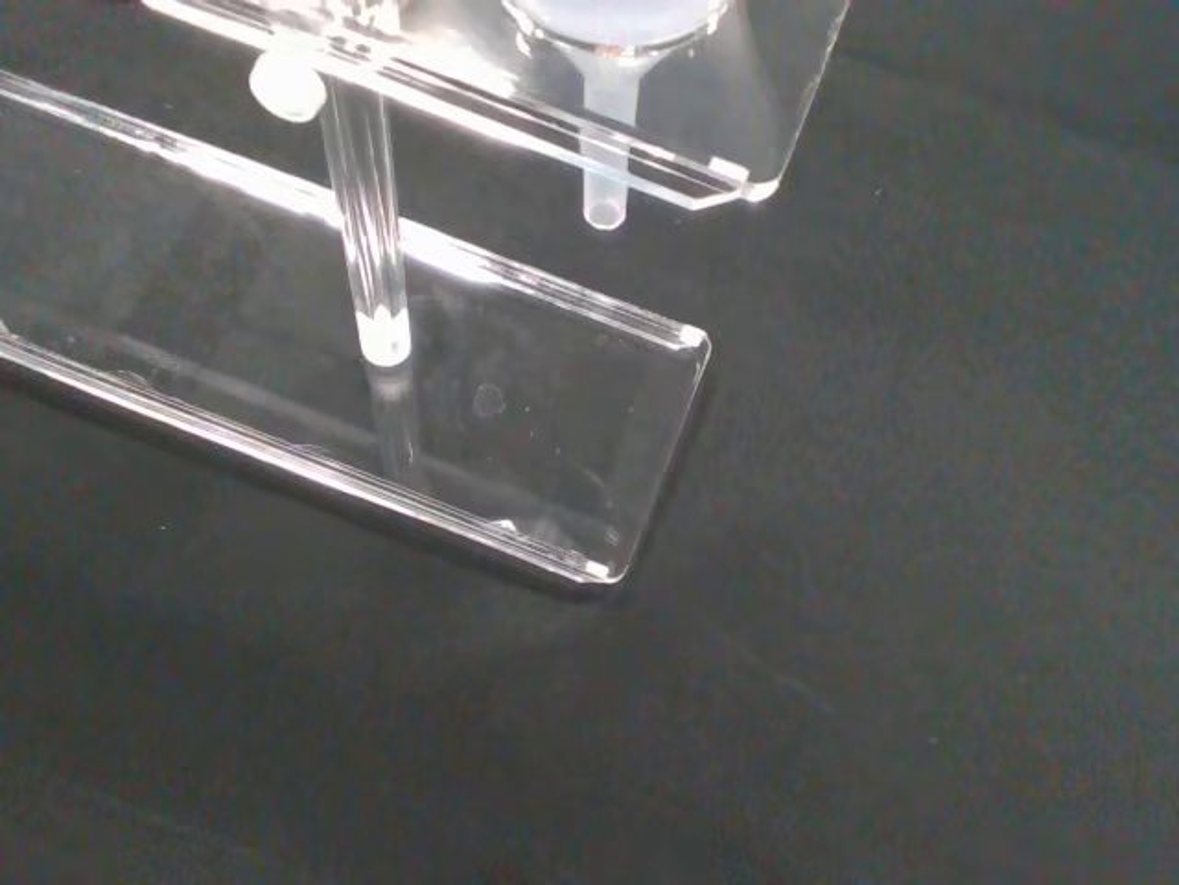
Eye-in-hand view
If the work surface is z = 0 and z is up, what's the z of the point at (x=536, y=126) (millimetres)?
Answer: 179 millimetres
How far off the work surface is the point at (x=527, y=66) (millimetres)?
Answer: 182 millimetres
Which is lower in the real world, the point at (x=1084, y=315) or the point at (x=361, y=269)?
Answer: the point at (x=1084, y=315)
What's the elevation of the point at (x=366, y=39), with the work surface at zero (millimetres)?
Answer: 180 millimetres
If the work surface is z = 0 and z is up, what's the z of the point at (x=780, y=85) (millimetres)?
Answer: 183 millimetres
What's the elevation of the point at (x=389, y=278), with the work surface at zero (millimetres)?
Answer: 48 millimetres
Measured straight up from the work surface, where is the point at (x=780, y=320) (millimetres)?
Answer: 0 millimetres
